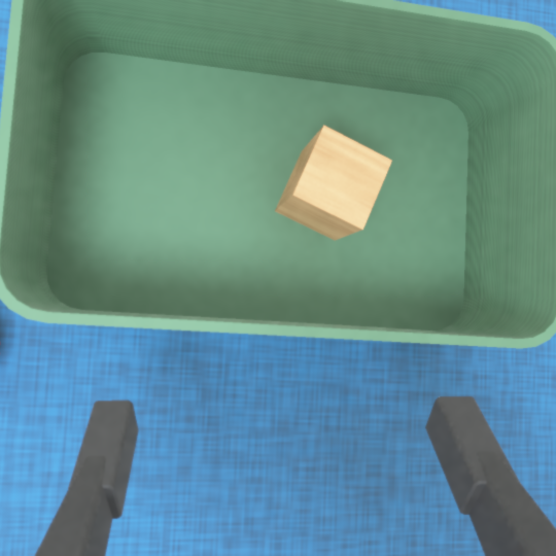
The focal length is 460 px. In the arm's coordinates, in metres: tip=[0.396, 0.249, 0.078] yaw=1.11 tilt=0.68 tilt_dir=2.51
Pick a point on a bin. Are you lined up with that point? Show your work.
Bin: pixel (214, 140)
Going straight down, the gripper lands at: (249, 382)
Gap right in the image: about -0.014 m
Gap up in the image: about 0.101 m
Image right, in the arm's axes = (cos(yaw), sin(yaw)) = (cos(1.11), sin(1.11)) = (0.445, 0.896)
Image up, in the arm's axes = (-sin(yaw), cos(yaw)) = (-0.896, 0.445)
Move = gap right * image right + gap up * image up = -0.014 * (0.445, 0.896) + 0.101 * (-0.896, 0.445) = (-0.097, 0.032) m
New position = tip + move = (0.396, 0.249) + (-0.097, 0.032) = (0.299, 0.281) m
Length of the move = sqrt((-0.097)^2 + 0.032^2) = 0.102 m
Lined up (within 0.02 m)? 0.102 >= 0.02, so no
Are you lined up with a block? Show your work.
Block: pixel (334, 184)
Going straight down, the gripper lands at: (249, 382)
Gap right in the image: about 0.027 m
Gap up in the image: about 0.076 m
Image right, in the arm's axes = (cos(yaw), sin(yaw)) = (cos(1.11), sin(1.11)) = (0.445, 0.896)
Image up, in the arm's axes = (-sin(yaw), cos(yaw)) = (-0.896, 0.445)
Move = gap right * image right + gap up * image up = 0.027 * (0.445, 0.896) + 0.076 * (-0.896, 0.445) = (-0.056, 0.058) m
New position = tip + move = (0.396, 0.249) + (-0.056, 0.058) = (0.340, 0.307) m
Length of the move = sqrt((-0.056)^2 + 0.058^2) = 0.081 m
Lined up (within 0.02 m)? 0.081 >= 0.02, so no
